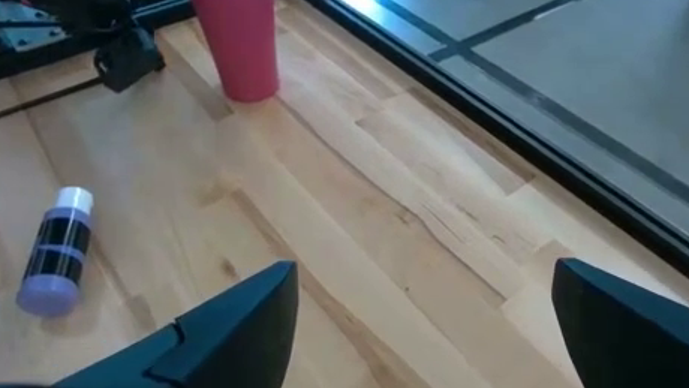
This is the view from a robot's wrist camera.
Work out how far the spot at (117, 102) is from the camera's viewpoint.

52.5 centimeters

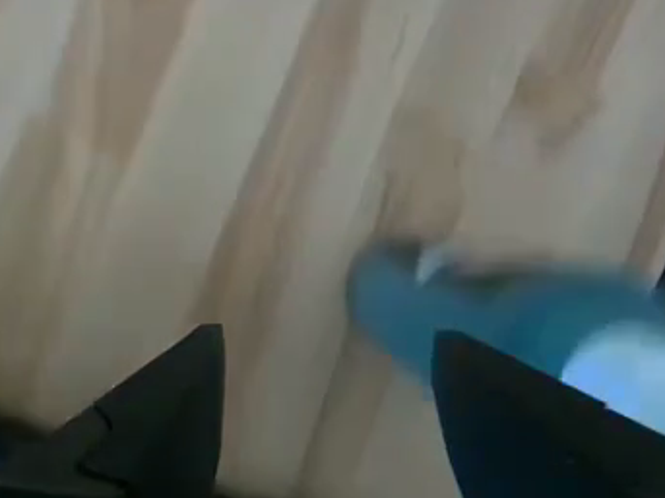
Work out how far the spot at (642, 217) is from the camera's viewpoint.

29.6 centimeters

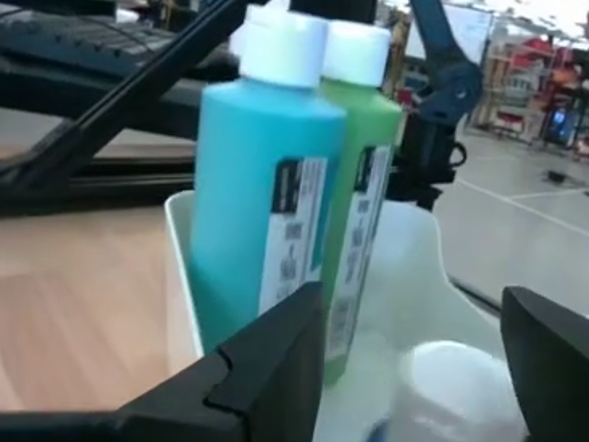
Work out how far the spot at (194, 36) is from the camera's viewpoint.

41.1 centimeters

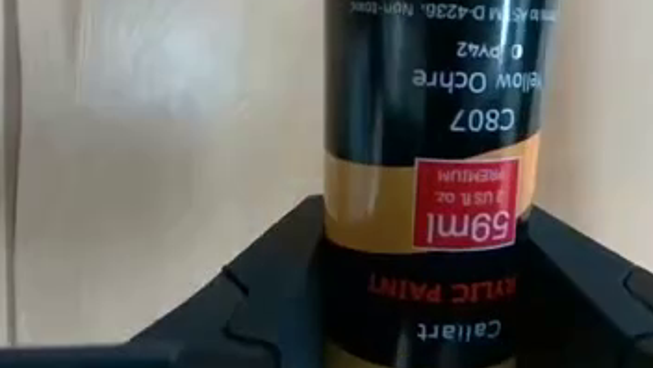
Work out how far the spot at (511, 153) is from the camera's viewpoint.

7.9 centimeters

